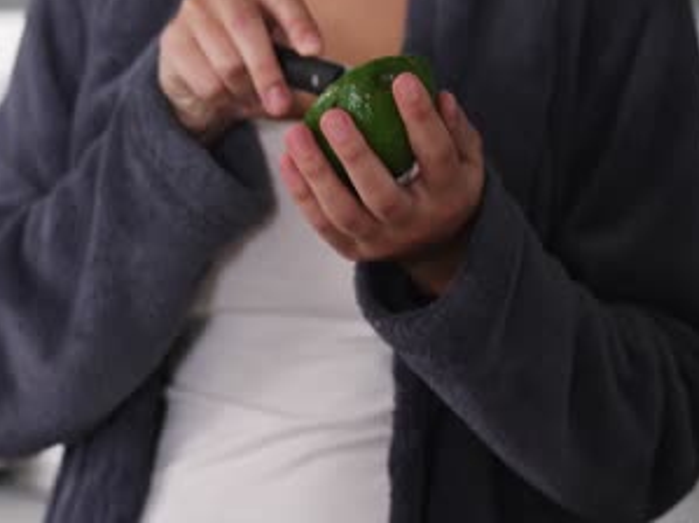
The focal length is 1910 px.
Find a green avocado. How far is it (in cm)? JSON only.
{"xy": [372, 110], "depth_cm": 114.2}
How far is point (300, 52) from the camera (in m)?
1.230
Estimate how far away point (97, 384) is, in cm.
135.3
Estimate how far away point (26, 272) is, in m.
1.402
